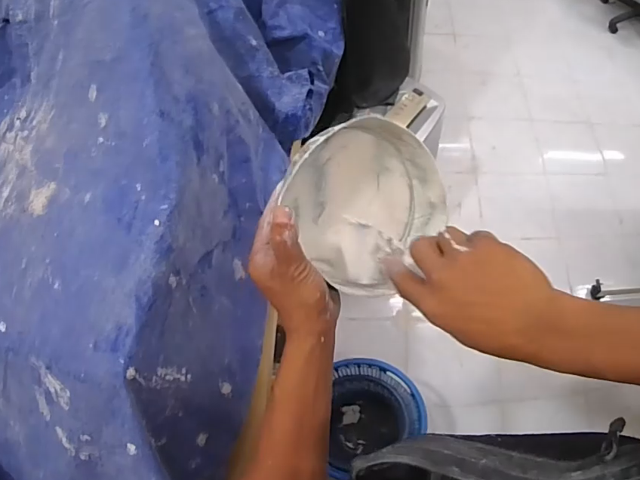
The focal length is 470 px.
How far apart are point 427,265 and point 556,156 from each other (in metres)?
1.714

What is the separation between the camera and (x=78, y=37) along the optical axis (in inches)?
24.26

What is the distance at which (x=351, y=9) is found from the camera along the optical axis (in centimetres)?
104.7

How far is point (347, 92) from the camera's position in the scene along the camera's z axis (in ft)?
3.915

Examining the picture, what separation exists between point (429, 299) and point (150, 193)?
368 millimetres

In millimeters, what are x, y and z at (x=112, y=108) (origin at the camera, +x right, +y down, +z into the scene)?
(-294, -166, 579)

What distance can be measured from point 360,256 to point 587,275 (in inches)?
53.07

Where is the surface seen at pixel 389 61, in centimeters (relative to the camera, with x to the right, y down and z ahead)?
(18.4, -49.4, 121.8)

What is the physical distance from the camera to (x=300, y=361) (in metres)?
0.410

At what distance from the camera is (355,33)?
109.3cm

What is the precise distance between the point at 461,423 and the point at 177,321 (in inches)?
43.72

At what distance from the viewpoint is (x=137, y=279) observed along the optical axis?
1.648ft

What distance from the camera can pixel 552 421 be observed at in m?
1.322

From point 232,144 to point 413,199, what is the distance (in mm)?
329

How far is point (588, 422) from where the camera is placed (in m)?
1.289

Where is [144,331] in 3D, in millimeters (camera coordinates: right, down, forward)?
(-196, 104, 485)

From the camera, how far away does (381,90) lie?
4.121 feet
